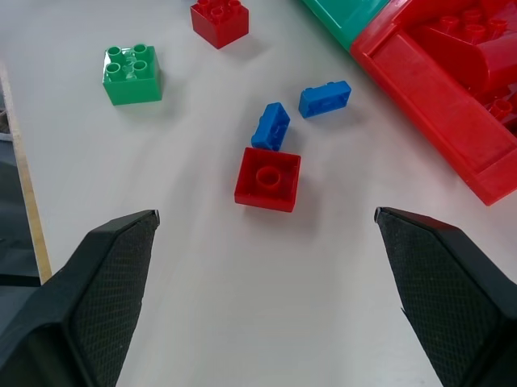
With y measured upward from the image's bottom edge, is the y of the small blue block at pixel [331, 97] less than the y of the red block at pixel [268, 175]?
no
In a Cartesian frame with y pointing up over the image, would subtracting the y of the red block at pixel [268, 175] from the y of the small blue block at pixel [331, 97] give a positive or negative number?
positive
